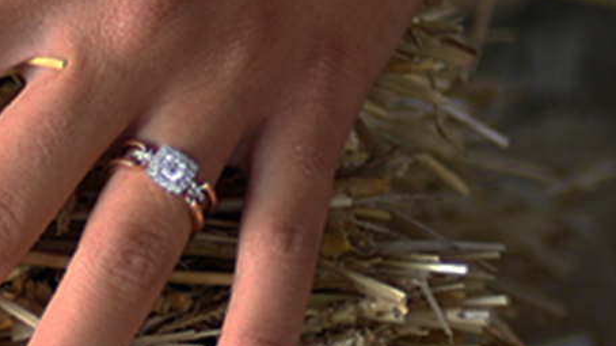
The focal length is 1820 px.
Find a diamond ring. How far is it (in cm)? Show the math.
Position in the image: (170, 175)
Endpoints: (125, 144), (212, 209)
Apparent size = sqrt((212 - 125)^2 + (209 - 144)^2) = 109 px
Physical size: about 2.0 cm
Depth = focal length * physical size / apparent size = 1820 * 2.0 / 109 = 33.4 cm
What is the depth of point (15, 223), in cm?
32.6
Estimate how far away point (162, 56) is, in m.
0.336
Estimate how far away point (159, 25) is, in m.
0.335
